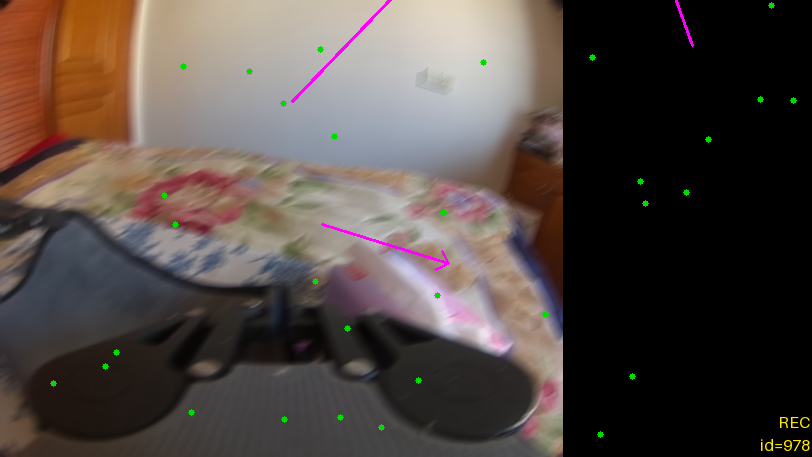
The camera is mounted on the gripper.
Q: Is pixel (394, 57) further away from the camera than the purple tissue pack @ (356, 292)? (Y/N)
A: Y
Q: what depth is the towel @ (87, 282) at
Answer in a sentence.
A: The towel @ (87, 282) is at a depth of 17.6 cm.
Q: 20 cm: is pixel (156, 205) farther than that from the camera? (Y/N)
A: Y
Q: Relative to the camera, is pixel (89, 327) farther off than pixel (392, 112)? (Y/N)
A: N
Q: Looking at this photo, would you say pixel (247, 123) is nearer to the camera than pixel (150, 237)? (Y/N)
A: N
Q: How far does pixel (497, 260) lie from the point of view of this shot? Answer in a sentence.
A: The distance from the camera to pixel (497, 260) is 36.2 cm.
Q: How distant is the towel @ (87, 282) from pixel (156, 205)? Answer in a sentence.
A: The actual distance between pixel (156, 205) and the towel @ (87, 282) is close to 31.3 cm.
